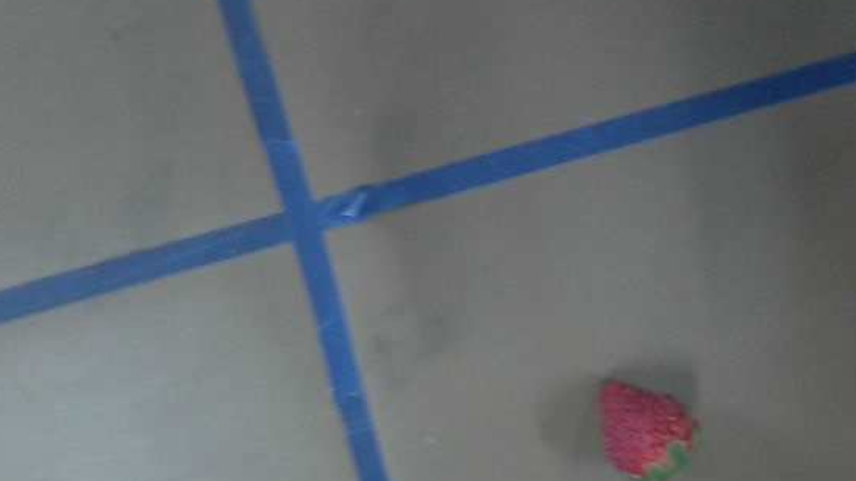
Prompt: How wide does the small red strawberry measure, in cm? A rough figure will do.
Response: 3 cm

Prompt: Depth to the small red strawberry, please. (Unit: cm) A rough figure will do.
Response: 23 cm

